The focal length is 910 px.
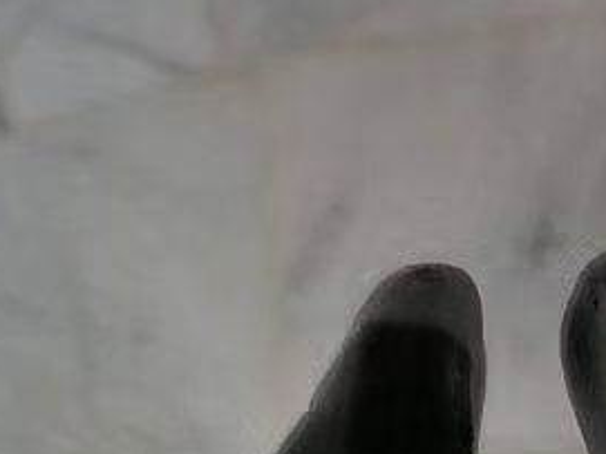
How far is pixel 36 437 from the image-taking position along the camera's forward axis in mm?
833

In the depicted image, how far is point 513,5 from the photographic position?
68.0 centimetres

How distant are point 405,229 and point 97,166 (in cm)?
29.2

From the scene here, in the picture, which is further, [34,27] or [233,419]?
[34,27]

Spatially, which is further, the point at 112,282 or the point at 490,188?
the point at 112,282

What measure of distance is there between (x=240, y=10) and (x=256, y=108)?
0.295 ft

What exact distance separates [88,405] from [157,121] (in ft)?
0.81

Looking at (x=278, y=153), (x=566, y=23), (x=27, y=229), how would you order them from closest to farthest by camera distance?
1. (x=566, y=23)
2. (x=278, y=153)
3. (x=27, y=229)

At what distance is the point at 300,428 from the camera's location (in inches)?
3.58

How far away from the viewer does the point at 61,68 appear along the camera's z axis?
2.808 ft

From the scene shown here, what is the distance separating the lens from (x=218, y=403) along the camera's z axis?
76.0 cm

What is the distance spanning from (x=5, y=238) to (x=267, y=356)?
0.28 meters

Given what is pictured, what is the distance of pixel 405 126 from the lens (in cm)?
70.4

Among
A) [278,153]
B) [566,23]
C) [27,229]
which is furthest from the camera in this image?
[27,229]

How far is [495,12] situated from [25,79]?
431 mm

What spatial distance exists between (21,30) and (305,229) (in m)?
0.34

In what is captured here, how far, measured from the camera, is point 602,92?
65.1 cm

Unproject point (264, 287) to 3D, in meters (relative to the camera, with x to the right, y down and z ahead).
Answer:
(-0.028, 0.049, 0.746)

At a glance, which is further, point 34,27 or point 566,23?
point 34,27

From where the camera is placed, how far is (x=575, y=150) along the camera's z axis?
655mm

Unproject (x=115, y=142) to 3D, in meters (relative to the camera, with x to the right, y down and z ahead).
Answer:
(-0.158, -0.073, 0.827)

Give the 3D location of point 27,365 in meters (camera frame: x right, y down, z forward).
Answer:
(-0.234, 0.121, 0.842)

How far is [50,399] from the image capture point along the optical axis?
0.83 m
